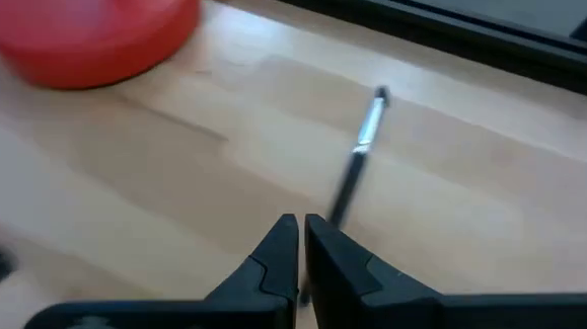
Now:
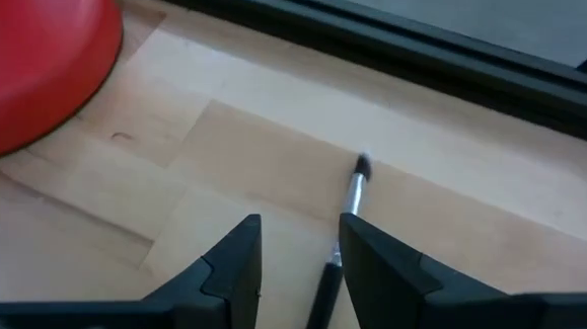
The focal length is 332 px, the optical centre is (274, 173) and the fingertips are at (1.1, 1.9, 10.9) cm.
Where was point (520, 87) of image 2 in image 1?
[517, 46]
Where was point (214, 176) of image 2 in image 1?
[270, 100]
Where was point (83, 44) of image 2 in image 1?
[174, 14]
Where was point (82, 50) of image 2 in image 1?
[173, 17]
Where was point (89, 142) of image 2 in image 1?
[180, 76]
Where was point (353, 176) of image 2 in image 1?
[375, 100]
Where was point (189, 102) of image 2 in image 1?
[252, 53]
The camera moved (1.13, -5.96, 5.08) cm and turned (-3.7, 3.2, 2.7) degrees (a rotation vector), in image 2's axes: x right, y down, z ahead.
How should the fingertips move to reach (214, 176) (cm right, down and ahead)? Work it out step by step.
Same point in image 1: (270, 100)
Lens distortion: small
Corrected for the turn = (270, 100) rotated by (3.7, -3.2, -2.7) degrees = (247, 78)
Disparity in y = 78 - 176 = -98 px
Pixels from centre = 78 - 173 = -95 px
Depth = (focal length * move down - pixels from centre * move ahead) / disparity = (332 * (-5.96) - (-95) * 5.08) / (-98) = (-1978.72 - (-482.6)) / (-98) = -1496.12 / (-98) = 15.3 cm
Right of the camera = (x - centre x) * depth / focal length = (214 - 274) * 15.3 / 332 = -2.8 cm
Down from the camera = (y - centre y) * depth / focal length = (176 - 173) * 15.3 / 332 = 0.1 cm
From the fingertips = (right, down, depth) - fingertips = (-2.8, 0.1, 15.3) - (1.1, 1.9, 10.9) = (-3.9, -1.8, 4.4) cm
Between the fingers? no
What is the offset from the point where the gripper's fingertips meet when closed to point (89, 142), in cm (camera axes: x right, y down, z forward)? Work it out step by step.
Same point in image 1: (180, 76)
Lens distortion: small
Corrected for the turn = (180, 76) rotated by (3.7, -3.2, -2.7) degrees = (152, 55)
Disparity in y = 55 - 142 = -87 px
Pixels from centre = 55 - 173 = -118 px
Depth = (focal length * move down - pixels from centre * move ahead) / disparity = (332 * (-5.96) - (-118) * 5.08) / (-87) = (-1978.72 - (-599.44)) / (-87) = -1379.28 / (-87) = 15.9 cm
Right of the camera = (x - centre x) * depth / focal length = (89 - 274) * 15.9 / 332 = -8.9 cm
Down from the camera = (y - centre y) * depth / focal length = (142 - 173) * 15.9 / 332 = -1.5 cm
From the fingertips = (right, down, depth) - fingertips = (-8.9, -1.5, 15.9) - (1.1, 1.9, 10.9) = (-10.0, -3.4, 5.0) cm
Between the fingers? no
